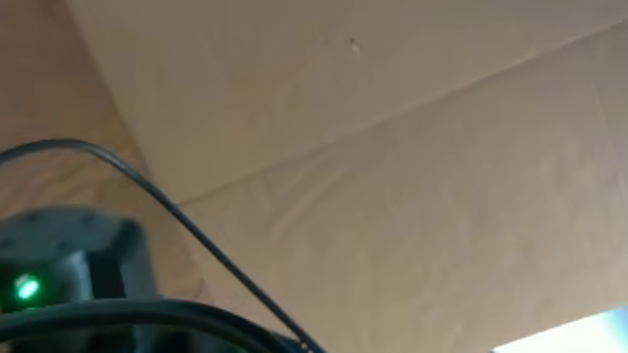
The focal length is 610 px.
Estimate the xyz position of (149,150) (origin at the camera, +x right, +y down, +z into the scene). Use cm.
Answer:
(-25.2, -3.9, 97.7)

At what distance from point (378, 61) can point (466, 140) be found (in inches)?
6.84

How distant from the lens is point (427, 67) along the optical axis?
89.3cm

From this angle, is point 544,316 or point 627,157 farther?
point 544,316

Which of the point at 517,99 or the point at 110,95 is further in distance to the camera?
the point at 110,95

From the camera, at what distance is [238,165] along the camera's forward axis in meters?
0.962

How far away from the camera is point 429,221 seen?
93.7cm

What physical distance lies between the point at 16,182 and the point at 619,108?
786 millimetres

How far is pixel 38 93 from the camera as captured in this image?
0.784 meters

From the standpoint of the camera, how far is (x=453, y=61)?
0.886 metres

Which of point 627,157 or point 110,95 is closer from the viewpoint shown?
point 627,157

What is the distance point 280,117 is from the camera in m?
0.939

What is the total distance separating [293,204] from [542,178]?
14.96 inches

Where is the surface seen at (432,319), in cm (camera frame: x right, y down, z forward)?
(19.3, 23.2, 96.5)

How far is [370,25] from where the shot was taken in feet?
2.929

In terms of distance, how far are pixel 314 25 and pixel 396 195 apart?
0.903 feet

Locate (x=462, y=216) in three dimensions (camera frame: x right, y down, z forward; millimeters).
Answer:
(229, 61, 928)

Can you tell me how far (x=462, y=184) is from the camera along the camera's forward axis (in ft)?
3.015

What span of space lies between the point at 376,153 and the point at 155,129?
34.0 centimetres

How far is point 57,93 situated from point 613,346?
3648mm

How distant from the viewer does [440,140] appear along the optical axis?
91.1 centimetres
